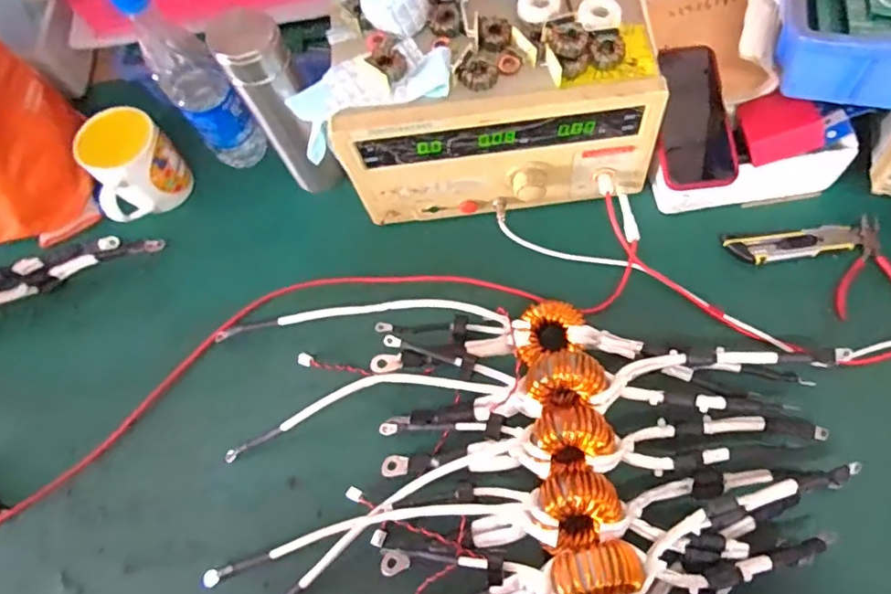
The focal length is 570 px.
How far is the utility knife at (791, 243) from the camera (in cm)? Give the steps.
Edge pixels: (725, 250), (861, 235)
Real size across the view: about 15.5 cm
Size in the image = sqrt((861 - 725)^2 + (250 - 235)^2) = 137 px
Depth = focal length * real size / size in the image = 570 * 15.5 / 137 = 64.5 cm
